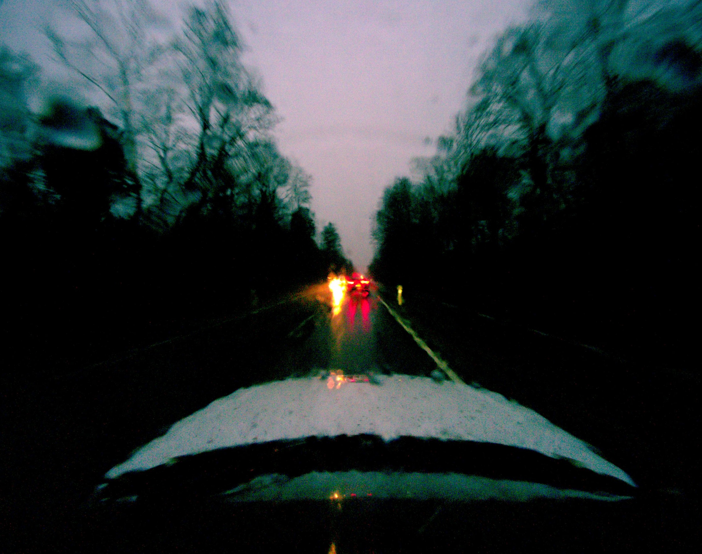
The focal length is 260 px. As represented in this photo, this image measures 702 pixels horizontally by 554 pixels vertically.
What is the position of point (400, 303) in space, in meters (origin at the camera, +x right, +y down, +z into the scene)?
(2.58, 1.59, 14.99)

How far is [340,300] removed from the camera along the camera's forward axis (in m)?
20.8

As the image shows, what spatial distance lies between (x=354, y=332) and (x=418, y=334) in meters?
1.72

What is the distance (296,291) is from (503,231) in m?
31.5

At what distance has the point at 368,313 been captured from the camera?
2081cm

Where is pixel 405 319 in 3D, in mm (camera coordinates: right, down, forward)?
(1624, 1445, 8642)

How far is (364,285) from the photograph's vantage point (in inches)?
827

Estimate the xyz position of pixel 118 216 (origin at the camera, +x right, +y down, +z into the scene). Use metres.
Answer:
(-16.75, -4.13, 18.51)

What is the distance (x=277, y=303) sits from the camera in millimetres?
17237

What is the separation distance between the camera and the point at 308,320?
9596mm

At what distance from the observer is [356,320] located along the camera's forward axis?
20.9m

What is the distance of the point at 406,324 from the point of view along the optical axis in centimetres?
833

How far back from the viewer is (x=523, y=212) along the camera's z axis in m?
15.1

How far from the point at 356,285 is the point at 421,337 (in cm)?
1458

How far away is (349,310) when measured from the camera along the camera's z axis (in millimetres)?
20927
